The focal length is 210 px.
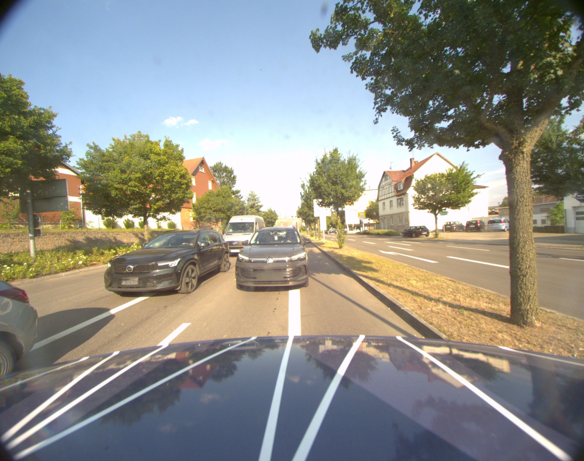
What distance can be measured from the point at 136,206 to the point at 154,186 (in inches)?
77.8

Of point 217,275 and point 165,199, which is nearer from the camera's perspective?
point 217,275

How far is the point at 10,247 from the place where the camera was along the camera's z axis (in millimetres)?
14020

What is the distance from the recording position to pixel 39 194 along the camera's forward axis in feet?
30.5

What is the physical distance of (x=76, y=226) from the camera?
20.2m

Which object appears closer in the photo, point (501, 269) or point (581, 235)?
point (501, 269)

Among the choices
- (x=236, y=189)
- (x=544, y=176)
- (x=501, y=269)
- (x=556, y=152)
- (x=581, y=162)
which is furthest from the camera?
(x=236, y=189)

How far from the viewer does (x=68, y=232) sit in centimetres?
1720

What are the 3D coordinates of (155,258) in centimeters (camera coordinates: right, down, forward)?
(-332, 67, 505)

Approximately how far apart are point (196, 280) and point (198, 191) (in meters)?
33.6

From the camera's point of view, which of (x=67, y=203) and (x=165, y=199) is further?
(x=165, y=199)

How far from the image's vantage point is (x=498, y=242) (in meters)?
16.5

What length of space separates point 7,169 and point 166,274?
7.45m

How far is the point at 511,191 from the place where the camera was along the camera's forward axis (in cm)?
252

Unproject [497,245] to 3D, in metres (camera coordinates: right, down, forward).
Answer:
(14.38, 1.09, 14.72)

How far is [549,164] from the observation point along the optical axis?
1166cm

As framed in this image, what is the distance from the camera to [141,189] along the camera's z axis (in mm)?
14374

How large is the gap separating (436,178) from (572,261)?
1436cm

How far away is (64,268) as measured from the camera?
328 inches

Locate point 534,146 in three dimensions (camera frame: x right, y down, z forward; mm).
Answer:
(2719, -948, 2370)

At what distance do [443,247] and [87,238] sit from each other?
2859 cm

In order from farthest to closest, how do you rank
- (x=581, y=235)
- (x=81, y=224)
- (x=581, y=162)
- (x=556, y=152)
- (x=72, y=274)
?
(x=81, y=224) → (x=581, y=235) → (x=556, y=152) → (x=581, y=162) → (x=72, y=274)

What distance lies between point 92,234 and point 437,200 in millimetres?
35524
